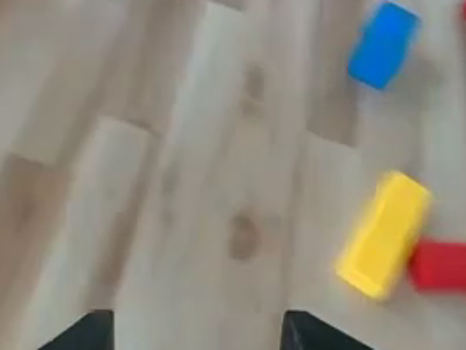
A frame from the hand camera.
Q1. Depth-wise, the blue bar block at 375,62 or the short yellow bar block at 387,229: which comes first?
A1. Between the blue bar block at 375,62 and the short yellow bar block at 387,229, the one more in the foreground is the short yellow bar block.

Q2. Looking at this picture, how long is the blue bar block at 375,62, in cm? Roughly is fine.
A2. The span of the blue bar block at 375,62 along its longest direction is 7 cm.

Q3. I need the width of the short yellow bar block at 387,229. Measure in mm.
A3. The real-world width of the short yellow bar block at 387,229 is close to 35 mm.

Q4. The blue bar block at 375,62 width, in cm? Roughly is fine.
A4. Edge to edge, the blue bar block at 375,62 spans 4 cm.

